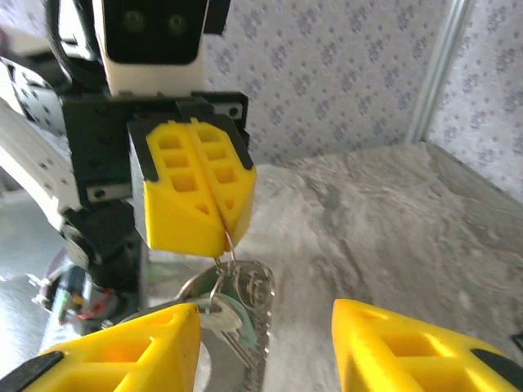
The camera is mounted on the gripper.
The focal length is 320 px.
### What is the projected distance from the fingertips to the keys at pixel 224,317 along the approach direction?
A: 6.2 centimeters
B: 3.0 centimeters
B: 3.0 centimeters

### how much sideways and how much vertical for the gripper to target the keys at pixel 224,317
A: 1.7 centimeters to the left / 3.1 centimeters up
B: 1.7 centimeters to the left / 3.1 centimeters down
B: 1.7 centimeters to the left / 3.1 centimeters down

